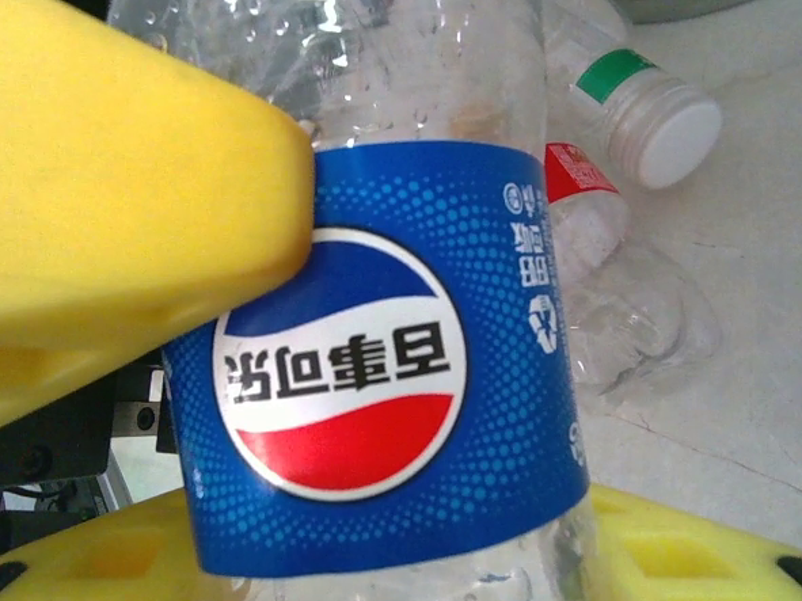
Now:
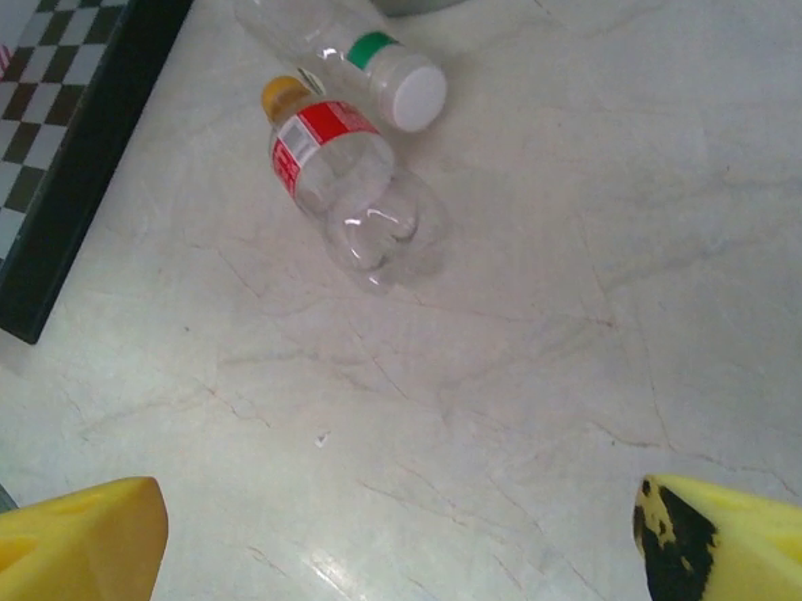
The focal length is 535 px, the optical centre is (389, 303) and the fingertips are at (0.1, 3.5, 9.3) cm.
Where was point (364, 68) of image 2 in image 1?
[603, 101]
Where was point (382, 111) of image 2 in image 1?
[621, 160]
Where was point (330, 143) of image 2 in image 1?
[558, 203]
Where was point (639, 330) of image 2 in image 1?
out of view
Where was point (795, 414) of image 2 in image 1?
out of view
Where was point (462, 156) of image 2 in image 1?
[728, 226]
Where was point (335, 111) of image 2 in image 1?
[563, 161]
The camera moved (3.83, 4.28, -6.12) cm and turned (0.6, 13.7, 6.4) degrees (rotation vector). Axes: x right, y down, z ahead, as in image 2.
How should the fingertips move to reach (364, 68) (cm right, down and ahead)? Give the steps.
In image 1: (603, 101)
Lens distortion: small
With the camera's turn undone = (603, 101) rotated by (-0.6, -13.7, -6.4) degrees = (443, 104)
Parallax in x = 443 - 364 = 79 px
Pixels from centre = 443 - 389 = 54 px
Depth = (focal length * move right - pixels from centre * move ahead) / parallax = (535 * 3.83 - 54 * (-6.12)) / 79 = (2049.05 - (-330.48)) / 79 = 2379.53 / 79 = 30.1 cm
Right of the camera = (x - centre x) * depth / focal length = (364 - 389) * 30.1 / 535 = -1.4 cm
Down from the camera = (y - centre y) * depth / focal length = (68 - 303) * 30.1 / 535 = -13.2 cm
Offset = (right, down, depth) - fingertips = (-1.4, -13.2, 30.1) - (0.1, 3.5, 9.3) = (-1.5, -16.7, 20.8) cm
Would the fingertips close on that exact spot? no
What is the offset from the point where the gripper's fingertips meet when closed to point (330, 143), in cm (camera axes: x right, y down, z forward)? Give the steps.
In image 1: (558, 203)
Lens distortion: small
With the camera's turn undone = (558, 203) rotated by (-0.6, -13.7, -6.4) degrees = (414, 202)
Parallax in x = 414 - 330 = 84 px
Pixels from centre = 414 - 389 = 25 px
Depth = (focal length * move right - pixels from centre * move ahead) / parallax = (535 * 3.83 - 25 * (-6.12)) / 84 = (2049.05 - (-153)) / 84 = 2202.05 / 84 = 26.2 cm
Right of the camera = (x - centre x) * depth / focal length = (330 - 389) * 26.2 / 535 = -2.9 cm
Down from the camera = (y - centre y) * depth / focal length = (143 - 303) * 26.2 / 535 = -7.8 cm
Offset = (right, down, depth) - fingertips = (-2.9, -7.8, 26.2) - (0.1, 3.5, 9.3) = (-3.0, -11.3, 16.9) cm
Would the fingertips close on that exact spot? no
